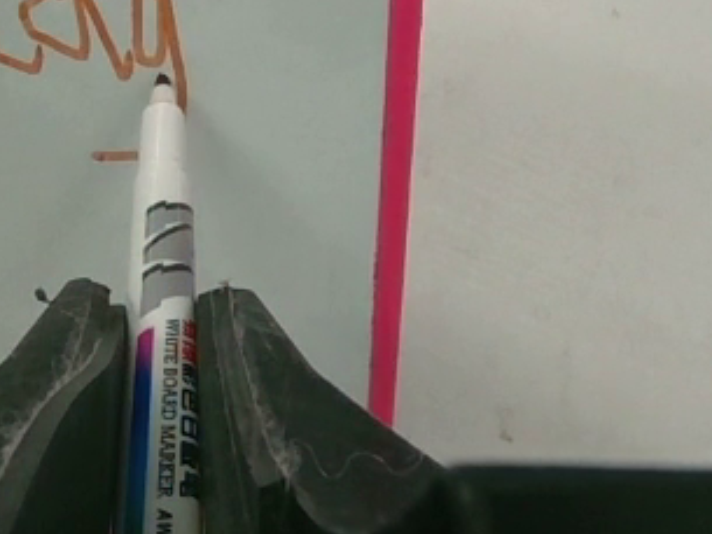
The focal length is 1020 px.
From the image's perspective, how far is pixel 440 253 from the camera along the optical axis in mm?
389

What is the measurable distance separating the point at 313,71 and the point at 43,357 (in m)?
0.107

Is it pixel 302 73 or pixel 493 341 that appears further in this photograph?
pixel 493 341

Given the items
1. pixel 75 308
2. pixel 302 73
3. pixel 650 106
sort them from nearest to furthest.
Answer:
1. pixel 75 308
2. pixel 302 73
3. pixel 650 106

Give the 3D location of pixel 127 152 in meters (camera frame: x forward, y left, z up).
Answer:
(0.208, 0.048, 0.024)

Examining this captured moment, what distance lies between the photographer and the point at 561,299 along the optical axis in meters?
0.383

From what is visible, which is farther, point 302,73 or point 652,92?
point 652,92

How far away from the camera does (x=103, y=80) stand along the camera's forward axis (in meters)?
0.200

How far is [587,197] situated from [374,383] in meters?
0.190

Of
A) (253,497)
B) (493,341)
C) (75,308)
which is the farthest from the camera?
(493,341)

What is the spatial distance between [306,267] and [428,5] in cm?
24.4

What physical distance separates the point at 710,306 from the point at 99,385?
320 millimetres

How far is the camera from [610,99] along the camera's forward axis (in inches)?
16.59

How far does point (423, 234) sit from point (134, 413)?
27.7cm

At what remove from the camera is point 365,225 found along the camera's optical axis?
0.216 metres

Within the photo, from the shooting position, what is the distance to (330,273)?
222 millimetres

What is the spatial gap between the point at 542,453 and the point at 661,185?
0.117 m

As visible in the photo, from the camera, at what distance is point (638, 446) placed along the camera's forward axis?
1.183 feet

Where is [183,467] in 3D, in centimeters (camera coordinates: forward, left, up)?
(11.4, 2.0, -2.2)

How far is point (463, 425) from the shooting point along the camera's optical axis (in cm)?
36.1

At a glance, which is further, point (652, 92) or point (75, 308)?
point (652, 92)

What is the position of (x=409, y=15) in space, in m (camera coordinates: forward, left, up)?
(0.191, -0.010, 0.047)

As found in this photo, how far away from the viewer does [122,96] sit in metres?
0.202
